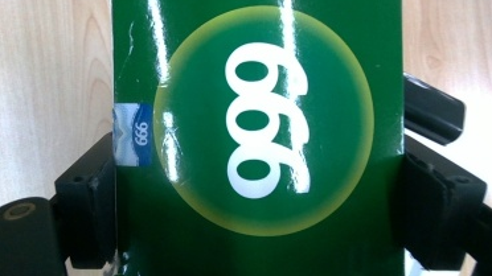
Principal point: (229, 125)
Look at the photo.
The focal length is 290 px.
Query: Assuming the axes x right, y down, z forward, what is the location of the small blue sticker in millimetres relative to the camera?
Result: (-26, -3, 75)
